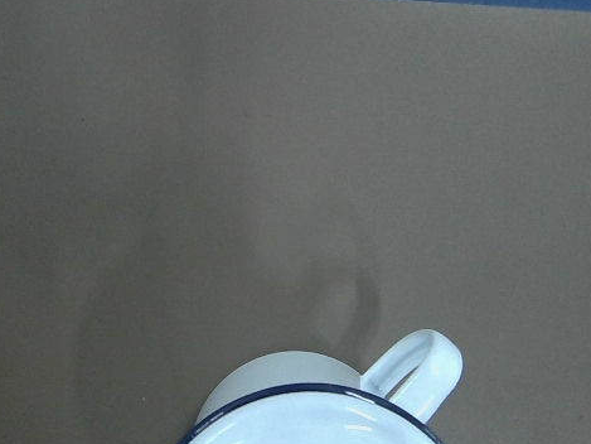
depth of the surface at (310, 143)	28.5 cm.
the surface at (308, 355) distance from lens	27.8 cm.
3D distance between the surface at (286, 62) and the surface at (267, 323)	12.7 cm.
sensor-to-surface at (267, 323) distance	28.1 cm.
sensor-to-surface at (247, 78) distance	28.5 cm.
